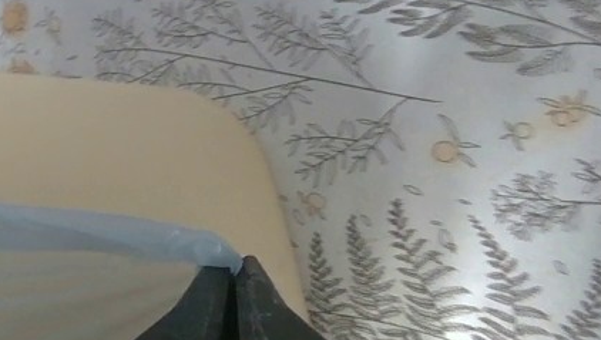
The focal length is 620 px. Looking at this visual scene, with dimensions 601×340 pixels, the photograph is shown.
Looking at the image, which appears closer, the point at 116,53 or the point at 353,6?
the point at 353,6

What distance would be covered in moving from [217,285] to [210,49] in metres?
0.173

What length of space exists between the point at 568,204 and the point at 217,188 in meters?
0.125

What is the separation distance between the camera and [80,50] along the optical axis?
11.86 inches

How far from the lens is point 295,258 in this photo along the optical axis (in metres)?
0.263

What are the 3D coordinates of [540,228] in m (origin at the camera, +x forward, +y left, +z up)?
(0.227, -0.084, -0.021)

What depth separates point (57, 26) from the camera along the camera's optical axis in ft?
1.001

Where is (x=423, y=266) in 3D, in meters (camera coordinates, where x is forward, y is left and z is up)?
(0.245, -0.047, -0.038)

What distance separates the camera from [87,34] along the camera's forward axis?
29.8 centimetres

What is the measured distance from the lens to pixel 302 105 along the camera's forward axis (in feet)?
0.844

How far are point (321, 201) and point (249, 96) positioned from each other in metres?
0.055

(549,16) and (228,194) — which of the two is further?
(228,194)

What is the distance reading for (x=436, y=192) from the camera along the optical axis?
9.44 inches

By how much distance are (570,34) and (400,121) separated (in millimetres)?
63

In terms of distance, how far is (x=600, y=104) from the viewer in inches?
8.47

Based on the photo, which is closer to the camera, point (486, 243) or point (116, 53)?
point (486, 243)

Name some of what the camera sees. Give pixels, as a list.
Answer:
- bin wall (56, 135)

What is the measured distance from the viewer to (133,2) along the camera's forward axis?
0.285 m
